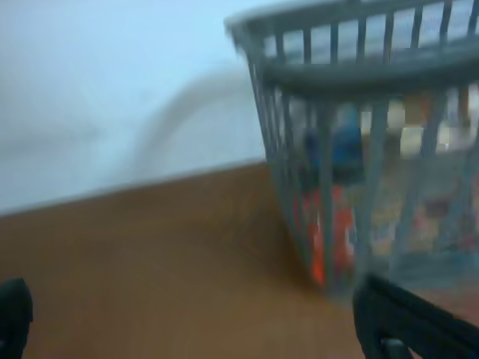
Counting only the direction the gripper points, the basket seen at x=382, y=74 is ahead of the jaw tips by 4.5 in.
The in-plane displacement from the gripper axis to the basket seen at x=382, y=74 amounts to 4.0 in right and 1.8 in up.
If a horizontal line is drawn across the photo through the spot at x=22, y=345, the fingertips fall above it.
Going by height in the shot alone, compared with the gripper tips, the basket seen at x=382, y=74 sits higher.
